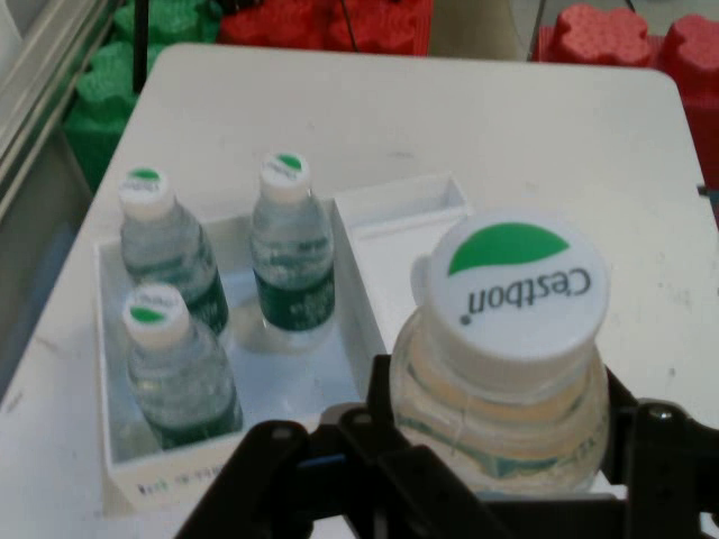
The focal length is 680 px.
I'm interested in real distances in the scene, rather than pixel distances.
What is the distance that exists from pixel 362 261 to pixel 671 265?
29.2 centimetres

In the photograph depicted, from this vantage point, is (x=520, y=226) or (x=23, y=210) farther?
(x=23, y=210)

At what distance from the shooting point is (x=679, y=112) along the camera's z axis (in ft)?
2.43

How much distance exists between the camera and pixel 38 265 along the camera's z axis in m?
0.97

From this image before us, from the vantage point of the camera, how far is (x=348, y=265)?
0.55 m

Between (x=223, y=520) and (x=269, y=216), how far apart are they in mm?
350

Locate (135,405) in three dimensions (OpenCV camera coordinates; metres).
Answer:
(-0.172, 0.105, 0.522)

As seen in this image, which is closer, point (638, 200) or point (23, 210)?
point (638, 200)

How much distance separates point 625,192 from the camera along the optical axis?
2.196ft

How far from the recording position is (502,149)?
2.324ft

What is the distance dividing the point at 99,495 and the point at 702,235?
1.834 feet

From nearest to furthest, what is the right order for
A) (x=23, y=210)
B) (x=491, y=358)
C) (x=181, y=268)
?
(x=491, y=358) < (x=181, y=268) < (x=23, y=210)

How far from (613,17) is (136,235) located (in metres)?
0.77

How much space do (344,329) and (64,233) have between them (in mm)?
650

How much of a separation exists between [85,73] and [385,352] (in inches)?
25.06

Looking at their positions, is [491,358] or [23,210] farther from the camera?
[23,210]

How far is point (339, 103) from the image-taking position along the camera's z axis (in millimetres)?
756

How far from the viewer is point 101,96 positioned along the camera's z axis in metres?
0.85

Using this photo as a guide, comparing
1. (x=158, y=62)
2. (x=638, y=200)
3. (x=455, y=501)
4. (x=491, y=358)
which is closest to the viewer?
(x=455, y=501)

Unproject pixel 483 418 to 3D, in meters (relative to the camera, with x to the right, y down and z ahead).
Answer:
(0.025, 0.031, 0.139)

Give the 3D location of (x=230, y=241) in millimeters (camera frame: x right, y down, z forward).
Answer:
(-109, -23, 571)

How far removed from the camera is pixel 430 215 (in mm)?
546

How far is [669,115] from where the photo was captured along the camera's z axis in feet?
2.43
